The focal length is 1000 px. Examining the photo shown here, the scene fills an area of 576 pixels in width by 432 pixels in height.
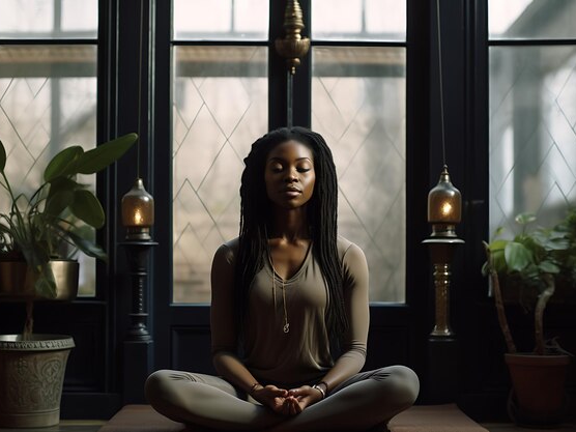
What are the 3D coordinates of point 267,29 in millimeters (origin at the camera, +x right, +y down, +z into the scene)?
(-88, -815, 4387)

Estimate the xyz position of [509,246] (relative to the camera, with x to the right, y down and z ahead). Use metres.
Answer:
(0.89, 0.12, 4.02)

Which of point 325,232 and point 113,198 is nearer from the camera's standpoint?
point 325,232

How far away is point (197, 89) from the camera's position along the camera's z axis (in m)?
4.38

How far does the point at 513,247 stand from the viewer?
4016 mm

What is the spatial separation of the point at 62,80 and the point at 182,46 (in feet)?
1.77

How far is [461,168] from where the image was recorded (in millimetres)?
4259

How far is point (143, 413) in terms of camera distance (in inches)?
151

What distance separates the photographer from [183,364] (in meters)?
4.30

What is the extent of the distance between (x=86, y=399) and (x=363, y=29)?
1.98m

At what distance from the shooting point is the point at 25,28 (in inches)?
172

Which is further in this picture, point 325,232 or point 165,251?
point 165,251

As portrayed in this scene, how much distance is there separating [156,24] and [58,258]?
1.10m

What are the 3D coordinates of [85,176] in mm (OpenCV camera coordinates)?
(-868, -169, 4304)

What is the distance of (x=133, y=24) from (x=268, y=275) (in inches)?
61.4

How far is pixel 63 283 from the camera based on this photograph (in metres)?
4.02

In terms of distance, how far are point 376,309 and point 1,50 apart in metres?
1.97

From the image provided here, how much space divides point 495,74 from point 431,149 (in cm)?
44

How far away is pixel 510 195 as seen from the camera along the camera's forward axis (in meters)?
4.30

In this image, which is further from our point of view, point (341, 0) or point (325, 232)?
point (341, 0)

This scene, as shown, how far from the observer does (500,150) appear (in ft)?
14.1
